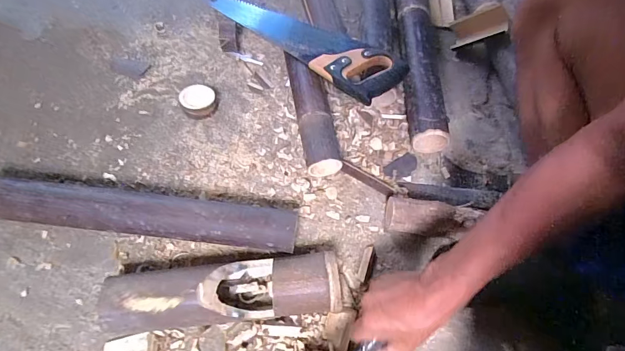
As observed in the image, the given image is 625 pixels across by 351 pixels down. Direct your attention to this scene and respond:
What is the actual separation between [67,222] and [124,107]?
0.781 feet

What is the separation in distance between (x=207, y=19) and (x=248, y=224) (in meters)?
0.488

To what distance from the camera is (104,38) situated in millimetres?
768

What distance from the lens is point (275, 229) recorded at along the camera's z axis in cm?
54.3

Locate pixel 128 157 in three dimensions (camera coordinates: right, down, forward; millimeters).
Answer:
(-306, -30, 655)

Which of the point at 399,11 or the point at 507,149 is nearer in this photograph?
the point at 507,149

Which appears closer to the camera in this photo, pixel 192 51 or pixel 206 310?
pixel 206 310

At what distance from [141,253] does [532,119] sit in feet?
1.859

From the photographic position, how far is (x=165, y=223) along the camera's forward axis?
54.9cm

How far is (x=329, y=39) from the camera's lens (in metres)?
0.694

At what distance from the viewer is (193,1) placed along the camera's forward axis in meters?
0.818

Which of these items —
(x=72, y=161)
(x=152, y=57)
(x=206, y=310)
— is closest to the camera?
(x=206, y=310)

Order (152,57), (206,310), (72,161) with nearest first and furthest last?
(206,310) < (72,161) < (152,57)

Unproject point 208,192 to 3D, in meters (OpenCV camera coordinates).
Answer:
(-0.166, 0.026, 0.629)

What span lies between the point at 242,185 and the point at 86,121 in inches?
11.93

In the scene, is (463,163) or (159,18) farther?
(159,18)

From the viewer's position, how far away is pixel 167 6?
0.806 meters

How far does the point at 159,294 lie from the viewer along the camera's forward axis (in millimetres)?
498

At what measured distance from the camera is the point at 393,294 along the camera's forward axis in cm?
44.6

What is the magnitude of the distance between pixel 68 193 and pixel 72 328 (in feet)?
0.602

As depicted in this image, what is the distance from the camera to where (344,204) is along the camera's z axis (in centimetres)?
63.0

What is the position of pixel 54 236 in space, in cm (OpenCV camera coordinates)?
(-38.1, 9.0, 58.7)

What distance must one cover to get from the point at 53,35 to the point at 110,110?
233 millimetres
